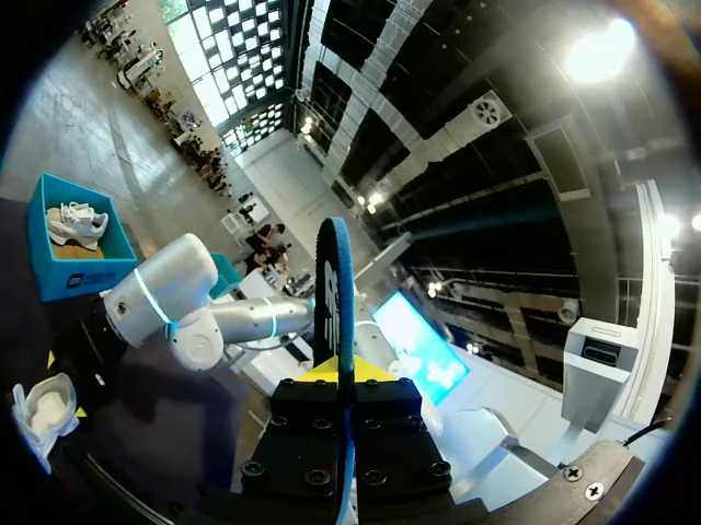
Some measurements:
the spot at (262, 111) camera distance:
23 feet
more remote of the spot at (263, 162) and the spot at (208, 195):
the spot at (263, 162)
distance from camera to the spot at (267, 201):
26 feet
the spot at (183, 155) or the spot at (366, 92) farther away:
the spot at (183, 155)
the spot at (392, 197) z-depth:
23 feet
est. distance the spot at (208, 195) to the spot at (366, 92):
19 feet
